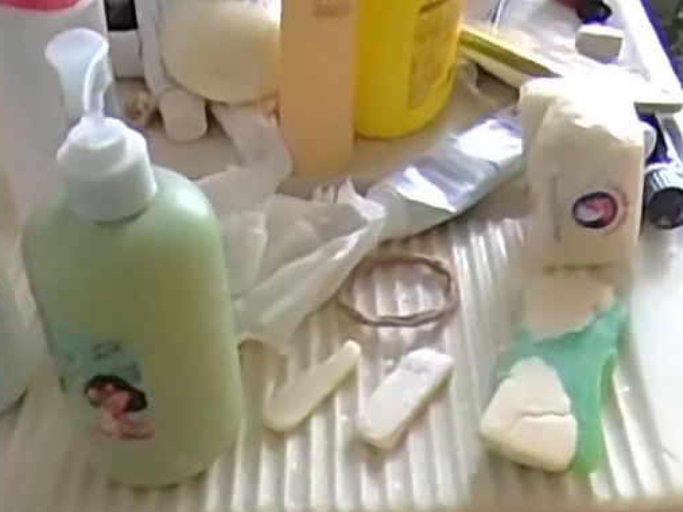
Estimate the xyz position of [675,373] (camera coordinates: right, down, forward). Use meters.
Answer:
(0.153, 0.054, 0.465)

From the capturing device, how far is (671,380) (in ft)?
1.515

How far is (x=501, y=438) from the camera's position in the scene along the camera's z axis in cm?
42.2

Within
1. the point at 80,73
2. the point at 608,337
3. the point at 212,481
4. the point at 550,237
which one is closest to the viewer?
the point at 80,73

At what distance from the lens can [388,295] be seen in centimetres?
51.5

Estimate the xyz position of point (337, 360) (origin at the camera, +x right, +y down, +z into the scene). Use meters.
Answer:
(-0.002, 0.048, 0.475)

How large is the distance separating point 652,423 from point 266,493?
168 mm

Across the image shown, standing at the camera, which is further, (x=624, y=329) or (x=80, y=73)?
(x=624, y=329)

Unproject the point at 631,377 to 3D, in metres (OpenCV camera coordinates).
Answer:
(0.132, 0.056, 0.464)

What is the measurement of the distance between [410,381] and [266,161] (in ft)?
0.562

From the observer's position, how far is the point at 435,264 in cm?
52.8

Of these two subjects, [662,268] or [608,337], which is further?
[662,268]

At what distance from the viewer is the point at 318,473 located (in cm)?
43.0

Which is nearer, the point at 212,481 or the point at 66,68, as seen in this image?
the point at 66,68

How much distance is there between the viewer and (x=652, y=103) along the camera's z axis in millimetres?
589

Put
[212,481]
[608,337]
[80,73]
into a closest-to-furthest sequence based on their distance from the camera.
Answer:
[80,73], [212,481], [608,337]

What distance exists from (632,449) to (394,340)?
12.0 centimetres

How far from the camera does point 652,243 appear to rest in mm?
532

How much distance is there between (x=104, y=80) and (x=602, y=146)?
0.251 metres

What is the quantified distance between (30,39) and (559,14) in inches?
17.53

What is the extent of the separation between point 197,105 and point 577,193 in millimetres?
217

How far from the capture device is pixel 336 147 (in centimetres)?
60.6

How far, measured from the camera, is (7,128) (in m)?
0.445
